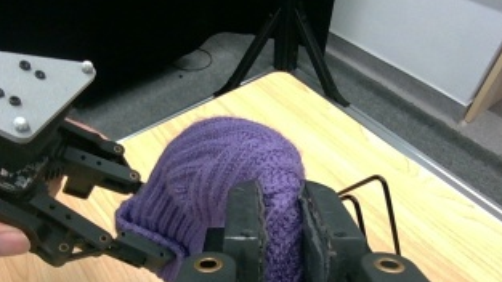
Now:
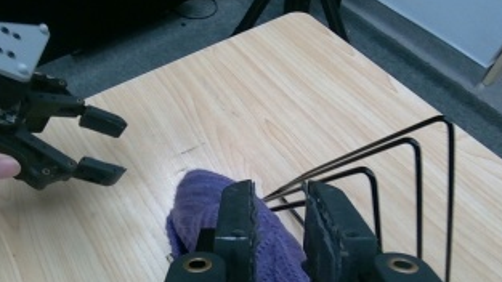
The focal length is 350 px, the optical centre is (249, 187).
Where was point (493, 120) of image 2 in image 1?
[477, 155]
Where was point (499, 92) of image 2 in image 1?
[481, 127]
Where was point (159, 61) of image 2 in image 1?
[158, 111]
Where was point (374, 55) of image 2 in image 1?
[360, 97]
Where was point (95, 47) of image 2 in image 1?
[98, 100]
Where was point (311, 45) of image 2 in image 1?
[291, 101]
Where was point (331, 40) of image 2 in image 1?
[309, 96]
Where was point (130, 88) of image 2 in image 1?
[129, 146]
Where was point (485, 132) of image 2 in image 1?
[470, 166]
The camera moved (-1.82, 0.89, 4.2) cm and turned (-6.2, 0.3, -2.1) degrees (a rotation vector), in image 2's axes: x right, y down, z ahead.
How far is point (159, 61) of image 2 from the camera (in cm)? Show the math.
In image 1: (158, 111)
Lens distortion: small
With the camera's turn undone = (158, 111) rotated by (6.2, -0.3, 2.1) degrees = (157, 67)
Disparity in y = 67 - 61 = 6 px, too small to triangulate
Estimated depth ~ 142.6 cm
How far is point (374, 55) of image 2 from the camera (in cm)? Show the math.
In image 1: (360, 97)
Lens distortion: small
With the camera's turn undone = (360, 97) rotated by (6.2, -0.3, 2.1) degrees = (366, 60)
Disparity in x = 366 - 374 = -8 px, too small to triangulate
Estimated depth ~ 139.2 cm
